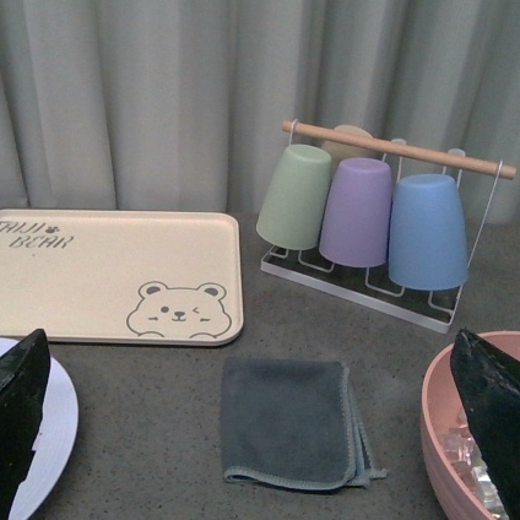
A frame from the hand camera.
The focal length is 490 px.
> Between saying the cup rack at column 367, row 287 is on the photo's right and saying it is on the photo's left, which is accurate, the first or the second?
the first
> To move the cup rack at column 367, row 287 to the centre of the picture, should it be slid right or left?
left
